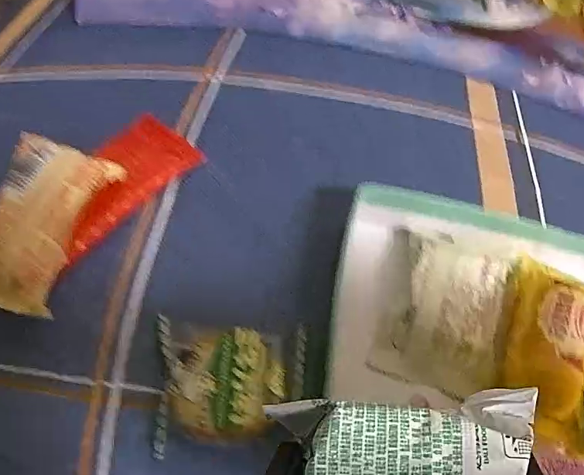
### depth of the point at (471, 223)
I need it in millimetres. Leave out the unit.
255

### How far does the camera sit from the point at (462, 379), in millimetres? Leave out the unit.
211

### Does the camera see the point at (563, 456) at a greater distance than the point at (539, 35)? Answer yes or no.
no

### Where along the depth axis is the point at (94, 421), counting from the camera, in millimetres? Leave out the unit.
198

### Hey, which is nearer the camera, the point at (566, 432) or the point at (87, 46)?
point at (566, 432)

